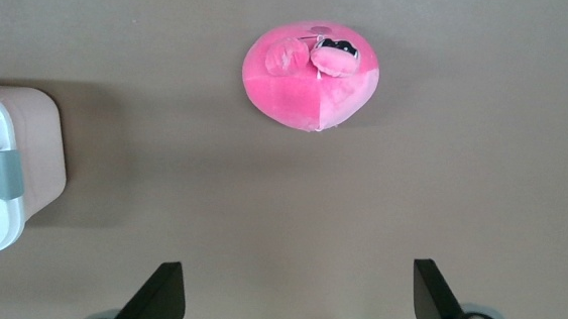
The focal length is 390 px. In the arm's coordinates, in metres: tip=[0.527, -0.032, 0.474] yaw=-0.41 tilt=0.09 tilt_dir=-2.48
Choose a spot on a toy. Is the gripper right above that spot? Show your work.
Toy: pixel (310, 73)
Going straight down, the gripper lands at: (325, 119)
Error right in the picture ≈ -0.016 m
Error up in the picture ≈ 0.062 m
Picture right, in the arm's axes = (cos(yaw), sin(yaw)) = (cos(-0.41), sin(-0.41)) = (0.917, -0.399)
Picture up, in the arm's axes = (-sin(yaw), cos(yaw)) = (0.399, 0.917)
Move = error right × picture right + error up × picture up = -0.016 × (0.917, -0.399) + 0.062 × (0.399, 0.917) = (0.010, 0.063) m
Goal = tip + move = (0.527, -0.032) + (0.010, 0.063) = (0.537, 0.031) m
Length of the move = √(0.010² + 0.063²) = 0.064 m
Lined up (within 0.02 m)? 0.064 ≥ 0.02, so no
